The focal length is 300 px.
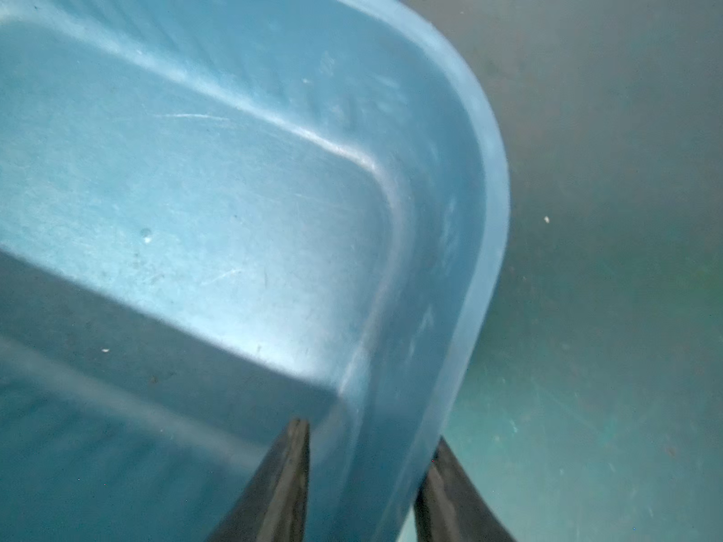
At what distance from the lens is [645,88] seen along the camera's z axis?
144 millimetres

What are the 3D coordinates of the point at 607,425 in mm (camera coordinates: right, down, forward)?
(112, 66, 144)

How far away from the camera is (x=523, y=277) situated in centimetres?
14.3

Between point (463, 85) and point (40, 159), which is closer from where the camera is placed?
point (463, 85)

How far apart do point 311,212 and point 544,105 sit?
0.385 feet

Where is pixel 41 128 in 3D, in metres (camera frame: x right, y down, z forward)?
(-0.148, -0.062, 0.134)

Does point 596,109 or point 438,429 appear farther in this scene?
point 596,109

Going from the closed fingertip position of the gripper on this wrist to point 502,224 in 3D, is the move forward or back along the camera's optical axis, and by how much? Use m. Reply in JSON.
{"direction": "back", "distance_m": 0.020}

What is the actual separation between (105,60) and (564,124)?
21.4cm

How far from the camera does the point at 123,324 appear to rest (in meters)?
0.136

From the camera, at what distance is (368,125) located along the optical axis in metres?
0.120

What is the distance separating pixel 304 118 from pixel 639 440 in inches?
8.01

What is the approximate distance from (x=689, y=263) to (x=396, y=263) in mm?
136

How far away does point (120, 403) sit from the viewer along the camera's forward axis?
136 mm

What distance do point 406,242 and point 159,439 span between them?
139 millimetres

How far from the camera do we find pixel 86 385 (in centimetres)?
13.5

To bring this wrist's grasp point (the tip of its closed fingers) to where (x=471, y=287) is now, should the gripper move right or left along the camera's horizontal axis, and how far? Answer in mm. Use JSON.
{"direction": "right", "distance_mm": 30}

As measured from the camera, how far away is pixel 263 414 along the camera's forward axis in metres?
0.138

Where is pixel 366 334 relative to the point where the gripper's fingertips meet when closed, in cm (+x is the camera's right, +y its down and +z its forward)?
(0.5, -2.2, 4.2)

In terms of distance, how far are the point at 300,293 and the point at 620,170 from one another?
0.157m

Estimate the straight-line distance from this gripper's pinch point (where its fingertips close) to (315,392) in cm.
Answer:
4.6

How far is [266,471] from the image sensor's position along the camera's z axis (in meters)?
0.070

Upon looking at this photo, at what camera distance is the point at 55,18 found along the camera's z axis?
0.133 meters

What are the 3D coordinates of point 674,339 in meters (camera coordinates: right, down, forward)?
(0.143, 0.029, 0.145)

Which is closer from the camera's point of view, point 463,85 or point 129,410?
point 463,85
